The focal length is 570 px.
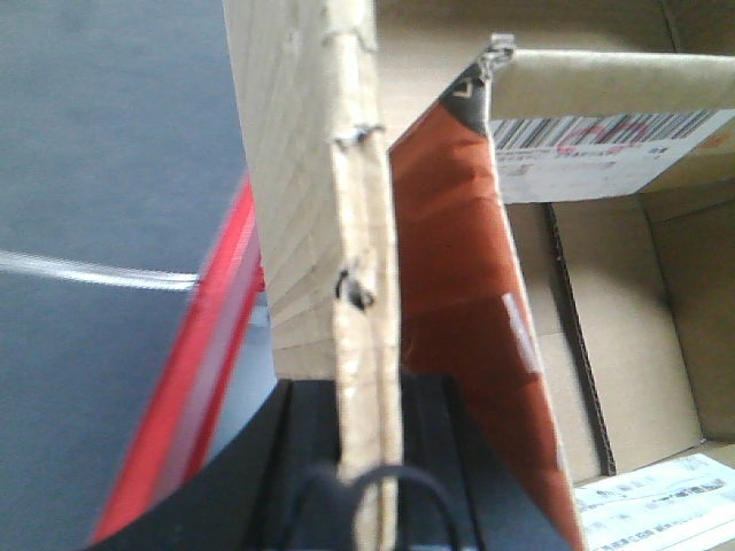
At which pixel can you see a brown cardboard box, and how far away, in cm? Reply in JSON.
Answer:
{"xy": [323, 172], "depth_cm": 9.2}

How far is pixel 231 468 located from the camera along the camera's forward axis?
78 mm

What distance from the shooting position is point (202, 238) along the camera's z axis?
0.623 meters

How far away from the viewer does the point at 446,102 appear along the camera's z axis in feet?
0.522

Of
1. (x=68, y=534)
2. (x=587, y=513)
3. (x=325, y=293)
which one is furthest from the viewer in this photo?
(x=68, y=534)

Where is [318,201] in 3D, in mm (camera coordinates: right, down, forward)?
(-6, -8, 97)

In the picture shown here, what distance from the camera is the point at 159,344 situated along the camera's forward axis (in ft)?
1.739

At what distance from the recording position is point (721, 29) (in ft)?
1.034

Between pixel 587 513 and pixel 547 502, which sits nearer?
pixel 547 502

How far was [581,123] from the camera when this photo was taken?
21.1 centimetres

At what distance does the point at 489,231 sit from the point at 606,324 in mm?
201

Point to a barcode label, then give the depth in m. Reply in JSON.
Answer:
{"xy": [597, 138], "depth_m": 0.228}

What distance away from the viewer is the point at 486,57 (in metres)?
0.163

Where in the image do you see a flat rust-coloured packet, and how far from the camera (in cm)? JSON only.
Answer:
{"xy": [459, 288], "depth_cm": 15.5}

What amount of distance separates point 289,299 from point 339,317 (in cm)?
6.9

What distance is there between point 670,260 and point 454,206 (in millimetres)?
232

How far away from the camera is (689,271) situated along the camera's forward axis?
0.318 metres

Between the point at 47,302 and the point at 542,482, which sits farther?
the point at 47,302

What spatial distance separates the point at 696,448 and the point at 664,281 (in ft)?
0.301

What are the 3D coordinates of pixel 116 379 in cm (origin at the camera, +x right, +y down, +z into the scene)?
(-21.2, 11.5, 50.7)
